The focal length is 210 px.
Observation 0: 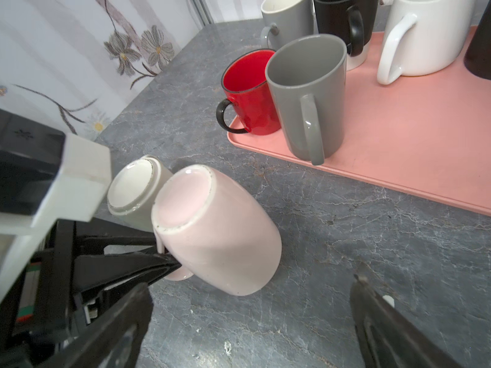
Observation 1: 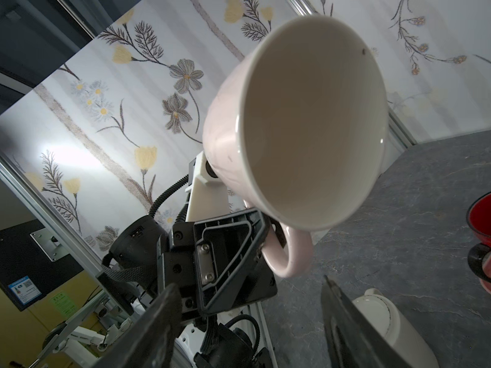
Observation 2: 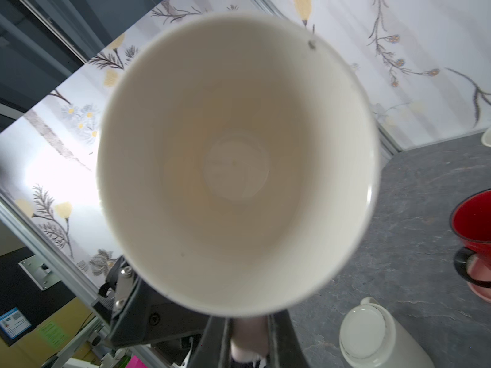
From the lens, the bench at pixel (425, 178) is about 524 millimeters away.
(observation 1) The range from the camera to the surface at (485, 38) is 419 millimeters.
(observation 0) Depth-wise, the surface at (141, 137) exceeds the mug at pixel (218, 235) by 339 millimeters.
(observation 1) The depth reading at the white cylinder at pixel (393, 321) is 254 millimeters.
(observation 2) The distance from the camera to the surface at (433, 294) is 325 millimeters.
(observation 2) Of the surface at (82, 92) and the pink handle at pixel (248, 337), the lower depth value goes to the pink handle at pixel (248, 337).
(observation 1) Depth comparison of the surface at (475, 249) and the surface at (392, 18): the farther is the surface at (392, 18).
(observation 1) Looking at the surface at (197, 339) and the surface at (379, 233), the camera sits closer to the surface at (197, 339).
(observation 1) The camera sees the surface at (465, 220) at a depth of 367 millimeters.
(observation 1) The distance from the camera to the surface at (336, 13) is 639 millimeters.
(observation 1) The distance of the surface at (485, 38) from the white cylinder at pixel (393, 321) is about 581 millimeters.
